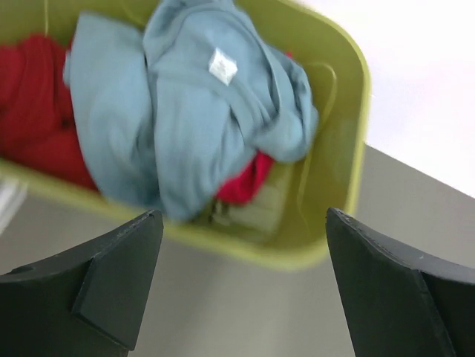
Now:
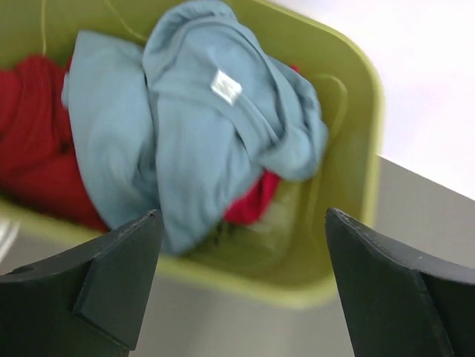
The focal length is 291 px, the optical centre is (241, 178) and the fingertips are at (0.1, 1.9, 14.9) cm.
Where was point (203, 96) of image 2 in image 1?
[200, 76]
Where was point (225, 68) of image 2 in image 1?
[222, 49]
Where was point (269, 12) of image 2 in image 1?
[265, 0]
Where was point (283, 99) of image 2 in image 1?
[277, 82]
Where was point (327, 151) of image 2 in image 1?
[317, 136]
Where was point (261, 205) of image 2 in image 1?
[254, 185]
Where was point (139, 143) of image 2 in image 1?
[138, 121]
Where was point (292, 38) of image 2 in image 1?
[287, 25]
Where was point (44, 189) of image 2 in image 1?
[46, 162]
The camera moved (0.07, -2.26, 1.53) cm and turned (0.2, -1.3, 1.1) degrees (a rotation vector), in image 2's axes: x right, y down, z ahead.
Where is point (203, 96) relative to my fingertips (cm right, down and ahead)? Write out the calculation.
In image 1: (200, 76)
Lens distortion: small
With the camera's turn undone = (200, 76) rotated by (-0.2, 1.3, -1.1) degrees = (205, 78)
Disparity in y = 78 − 96 = -18 px
Pixels from centre = 78 − 178 = -100 px
Depth = (focal length × move down − pixels from centre × move ahead) / disparity = (291 × (-2.26) − (-100) × 1.53) / (-18) = (-657.66 − (-153)) / (-18) = -504.66 / (-18) = 28.0 cm
Right of the camera = (x − centre x) × depth / focal length = (203 − 241) × 28.0 / 291 = -3.7 cm
Down from the camera = (y − centre y) × depth / focal length = (96 − 178) × 28.0 / 291 = -7.9 cm
Offset = (right, down, depth) − fingertips = (-3.7, -7.9, 28.0) − (0.1, 1.9, 14.9) = (-3.8, -9.8, 13.1) cm
Is that point where the fingertips would close? no
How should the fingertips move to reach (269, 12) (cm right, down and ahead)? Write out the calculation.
In image 1: (265, 0)
Lens distortion: small, but the parallax is too slight for a reliable depth
Estimated depth ≈ 29.7 cm
Right of the camera ≈ 2.9 cm
Down from the camera ≈ -17.2 cm
Offset = (right, down, depth) − fingertips = (2.9, -17.2, 29.7) − (0.1, 1.9, 14.9) = (2.8, -19.1, 14.8) cm
Is that point where the fingertips would close? no
